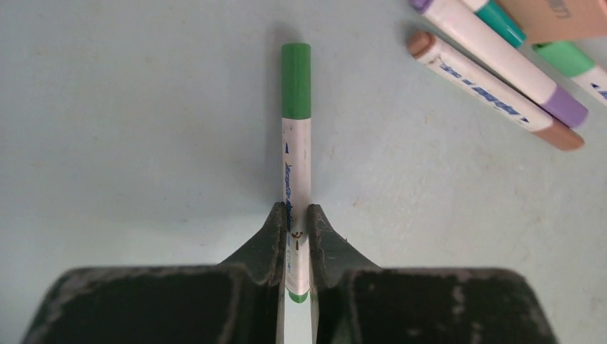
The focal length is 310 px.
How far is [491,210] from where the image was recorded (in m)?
0.187

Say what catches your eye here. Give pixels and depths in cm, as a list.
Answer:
- green cap [296,82]: 12.4 cm
- purple-capped marker [501,57]: 14.4 cm

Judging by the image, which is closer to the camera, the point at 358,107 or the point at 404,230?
the point at 358,107

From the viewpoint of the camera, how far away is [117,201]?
0.443ft

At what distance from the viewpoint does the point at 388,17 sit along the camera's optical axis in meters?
0.138

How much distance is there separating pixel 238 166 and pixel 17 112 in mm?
86

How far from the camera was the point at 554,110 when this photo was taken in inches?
6.38

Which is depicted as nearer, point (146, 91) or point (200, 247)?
point (146, 91)

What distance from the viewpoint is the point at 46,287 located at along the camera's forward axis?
139 mm

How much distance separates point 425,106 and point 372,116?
0.096ft

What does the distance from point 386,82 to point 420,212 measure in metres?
0.076

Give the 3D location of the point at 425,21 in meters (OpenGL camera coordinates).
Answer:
(0.056, 0.071, -0.142)

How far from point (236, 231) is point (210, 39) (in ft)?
0.288

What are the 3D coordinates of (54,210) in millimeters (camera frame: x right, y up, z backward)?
(-107, -16, -131)

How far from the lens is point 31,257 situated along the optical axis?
0.134 metres

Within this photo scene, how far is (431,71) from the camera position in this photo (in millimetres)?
151

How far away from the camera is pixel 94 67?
0.119m

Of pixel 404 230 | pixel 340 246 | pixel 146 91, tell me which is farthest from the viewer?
pixel 404 230
